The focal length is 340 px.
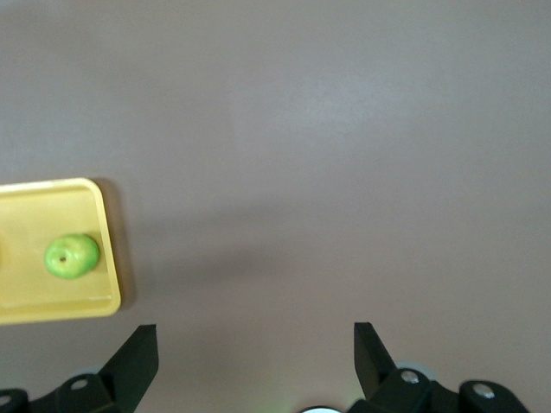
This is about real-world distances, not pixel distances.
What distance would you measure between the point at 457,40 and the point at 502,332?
1.793 feet

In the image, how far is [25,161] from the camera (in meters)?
0.622

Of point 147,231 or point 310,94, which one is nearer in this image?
point 310,94

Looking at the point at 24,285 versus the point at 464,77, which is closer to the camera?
the point at 464,77

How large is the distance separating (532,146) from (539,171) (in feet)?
0.155

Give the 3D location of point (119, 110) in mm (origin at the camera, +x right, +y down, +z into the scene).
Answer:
(-279, -173, 599)

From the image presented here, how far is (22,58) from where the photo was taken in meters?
0.592

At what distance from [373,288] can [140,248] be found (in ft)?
1.478

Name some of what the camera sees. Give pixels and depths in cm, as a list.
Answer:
- apple (73, 255): 57.5 cm

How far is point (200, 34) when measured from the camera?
572 millimetres

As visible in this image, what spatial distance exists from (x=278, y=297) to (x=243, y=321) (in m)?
0.087

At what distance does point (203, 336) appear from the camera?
665 mm

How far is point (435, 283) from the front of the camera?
0.627 meters

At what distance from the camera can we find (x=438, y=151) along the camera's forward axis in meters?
0.587

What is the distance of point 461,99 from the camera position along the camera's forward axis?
1.875ft

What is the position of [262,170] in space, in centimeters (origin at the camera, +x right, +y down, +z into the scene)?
(-2.3, -6.5, 60.6)

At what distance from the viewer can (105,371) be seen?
0.115 metres
